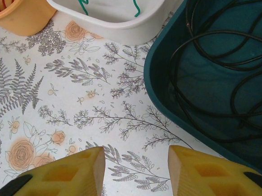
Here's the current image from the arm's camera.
Question: Fingertips to the white tray seen at (125,25), what's the distance? Give it in centimetres. Roughly is fine.
Answer: 13cm

